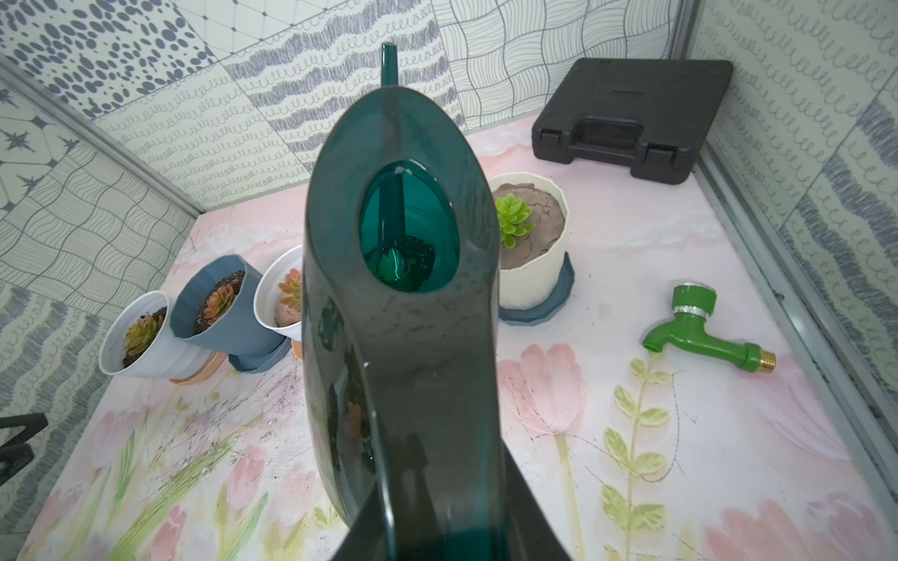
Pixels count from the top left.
breadth of the black plastic case seen at (x=632, y=116) - 23.1 centimetres.
range the bright green plastic tap seen at (x=699, y=330) to the white fluted pot seen at (x=534, y=277) - 18.2 centimetres.
the succulent seen at (x=513, y=219) ↔ the black plastic case seen at (x=632, y=116) distance - 27.4 centimetres.
the black plastic case seen at (x=632, y=116) observed depth - 45.8 centimetres.
